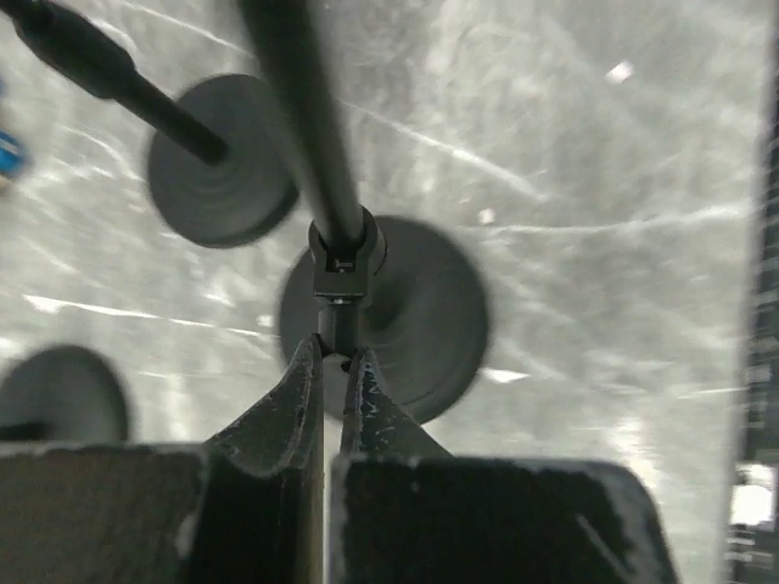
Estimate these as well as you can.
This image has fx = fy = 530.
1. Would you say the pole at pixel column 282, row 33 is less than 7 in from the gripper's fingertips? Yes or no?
yes
